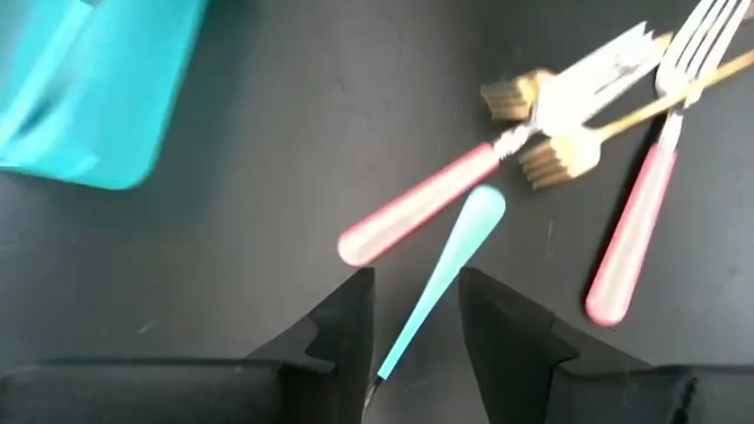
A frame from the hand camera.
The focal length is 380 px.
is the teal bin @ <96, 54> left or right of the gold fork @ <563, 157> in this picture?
Left
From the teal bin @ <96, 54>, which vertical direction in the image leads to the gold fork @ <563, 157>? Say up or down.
Down
